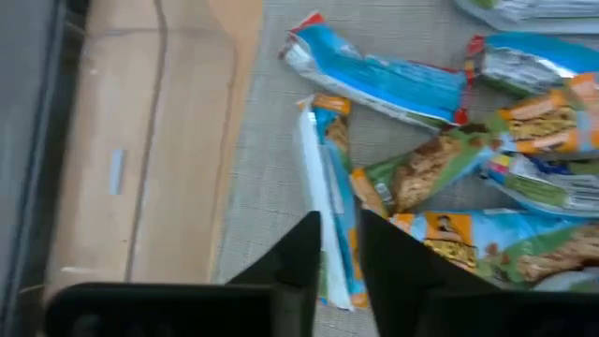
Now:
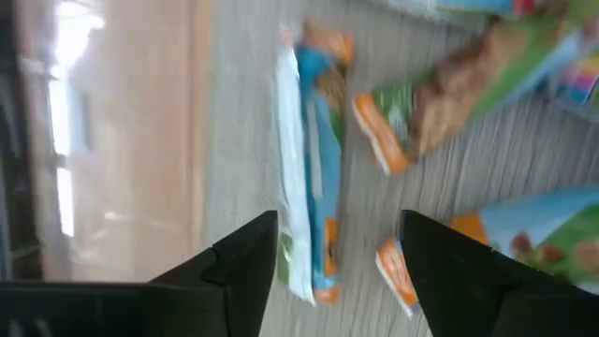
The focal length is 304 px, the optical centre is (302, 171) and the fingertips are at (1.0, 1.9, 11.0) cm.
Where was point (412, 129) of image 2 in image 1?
[392, 195]
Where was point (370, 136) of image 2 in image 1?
[362, 198]
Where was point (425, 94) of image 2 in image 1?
[401, 173]
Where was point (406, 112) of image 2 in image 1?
[388, 184]
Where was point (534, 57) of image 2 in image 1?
[468, 155]
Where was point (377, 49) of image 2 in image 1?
[368, 137]
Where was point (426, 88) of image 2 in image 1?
[402, 168]
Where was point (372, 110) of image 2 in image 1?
[364, 182]
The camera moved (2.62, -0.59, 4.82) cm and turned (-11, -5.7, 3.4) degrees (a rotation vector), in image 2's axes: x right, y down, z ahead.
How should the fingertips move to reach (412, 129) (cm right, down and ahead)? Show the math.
Match in image 1: (392, 195)
Lens distortion: small
With the camera's turn undone = (392, 195) rotated by (11, 5.7, -3.4) degrees = (426, 130)
Parallax in x = 426 − 412 = 14 px
Pixels from centre = 426 − 302 = 124 px
Depth = (focal length × move right − pixels from centre × move ahead) / parallax = (304 × 2.62 − 124 × 4.82) / 14 = (796.48 − 597.68) / 14 = 198.8 / 14 = 14.2 cm
Right of the camera = (x − centre x) × depth / focal length = (412 − 302) × 14.2 / 304 = 5.1 cm
Down from the camera = (y − centre y) × depth / focal length = (129 − 171) × 14.2 / 304 = -2.0 cm
From the fingertips = (right, down, depth) − fingertips = (5.1, -2.0, 14.2) − (1.0, 1.9, 11.0) = (4.1, -3.9, 3.2) cm
Between the fingers? no
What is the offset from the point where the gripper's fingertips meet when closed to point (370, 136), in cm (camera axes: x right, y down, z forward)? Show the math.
Match in image 1: (362, 198)
Lens distortion: small
With the camera's turn undone = (362, 198) rotated by (11, 5.7, -3.4) degrees = (394, 135)
Parallax in x = 394 − 370 = 24 px
Pixels from centre = 394 − 302 = 92 px
Depth = (focal length × move right − pixels from centre × move ahead) / parallax = (304 × 2.62 − 92 × 4.82) / 24 = (796.48 − 443.44) / 24 = 353.04 / 24 = 14.7 cm
Right of the camera = (x − centre x) × depth / focal length = (370 − 302) × 14.7 / 304 = 3.3 cm
Down from the camera = (y − centre y) × depth / focal length = (136 − 171) × 14.7 / 304 = -1.7 cm
From the fingertips = (right, down, depth) − fingertips = (3.3, -1.7, 14.7) − (1.0, 1.9, 11.0) = (2.3, -3.6, 3.7) cm
Between the fingers? no
